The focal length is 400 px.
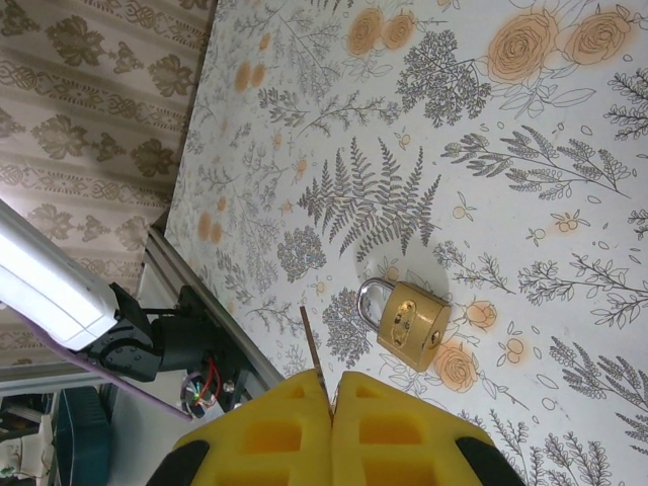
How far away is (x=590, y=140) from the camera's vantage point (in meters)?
0.20

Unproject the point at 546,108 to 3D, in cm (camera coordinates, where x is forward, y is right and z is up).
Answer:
(22.0, 12.3, 7.5)

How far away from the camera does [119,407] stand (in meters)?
0.76

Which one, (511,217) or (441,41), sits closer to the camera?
(511,217)

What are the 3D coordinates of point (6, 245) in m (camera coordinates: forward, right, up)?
(0.310, -0.254, -0.002)

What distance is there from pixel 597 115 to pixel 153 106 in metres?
0.65

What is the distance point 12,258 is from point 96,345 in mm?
117

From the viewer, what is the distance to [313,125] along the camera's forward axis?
0.38m

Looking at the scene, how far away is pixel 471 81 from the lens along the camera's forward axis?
0.842 ft

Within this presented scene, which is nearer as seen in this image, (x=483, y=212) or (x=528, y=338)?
(x=528, y=338)

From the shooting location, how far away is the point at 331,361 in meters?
0.33

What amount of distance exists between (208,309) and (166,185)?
1.034 feet

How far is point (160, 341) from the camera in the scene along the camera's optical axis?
43.5 centimetres

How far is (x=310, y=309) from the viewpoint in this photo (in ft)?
1.18

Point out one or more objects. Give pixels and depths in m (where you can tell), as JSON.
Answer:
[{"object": "thin dark strip", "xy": [312, 350]}, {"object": "padlock", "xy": [409, 322], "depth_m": 0.256}]

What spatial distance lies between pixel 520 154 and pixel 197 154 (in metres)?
0.48

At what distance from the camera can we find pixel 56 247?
0.35 meters

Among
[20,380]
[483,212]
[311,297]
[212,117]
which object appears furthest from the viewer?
[20,380]
